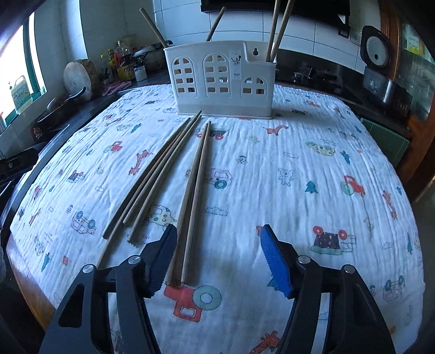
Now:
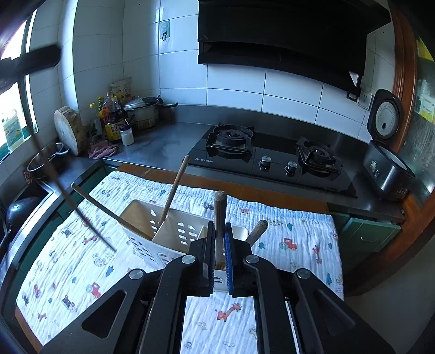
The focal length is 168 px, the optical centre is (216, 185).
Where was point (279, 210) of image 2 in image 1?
[295, 89]
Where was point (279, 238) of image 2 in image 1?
[301, 99]
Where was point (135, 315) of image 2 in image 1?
on the gripper
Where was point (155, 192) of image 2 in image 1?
hidden
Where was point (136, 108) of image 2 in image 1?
[146, 52]
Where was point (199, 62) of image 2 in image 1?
[202, 10]
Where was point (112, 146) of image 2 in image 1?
[126, 81]
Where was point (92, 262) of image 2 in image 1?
[115, 130]
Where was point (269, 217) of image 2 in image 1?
[287, 90]
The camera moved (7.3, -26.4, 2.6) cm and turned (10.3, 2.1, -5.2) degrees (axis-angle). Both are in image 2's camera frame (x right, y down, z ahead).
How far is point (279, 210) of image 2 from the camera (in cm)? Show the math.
In image 1: (295, 89)
Lens distortion: too large to triangulate
Estimated depth ≈ 44.0 cm
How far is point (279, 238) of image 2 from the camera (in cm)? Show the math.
In image 1: (301, 99)
Lens distortion: too large to triangulate
Estimated depth ≈ 37.2 cm
